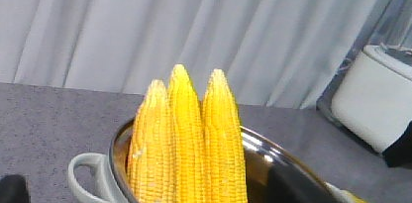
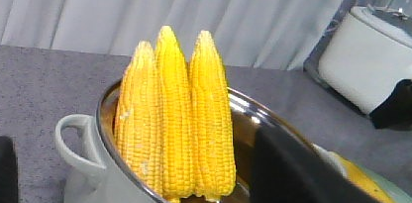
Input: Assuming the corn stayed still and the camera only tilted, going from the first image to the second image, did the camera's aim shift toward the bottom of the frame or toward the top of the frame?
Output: toward the bottom of the frame
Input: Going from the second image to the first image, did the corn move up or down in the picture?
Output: down
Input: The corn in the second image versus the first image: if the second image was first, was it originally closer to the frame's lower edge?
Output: no
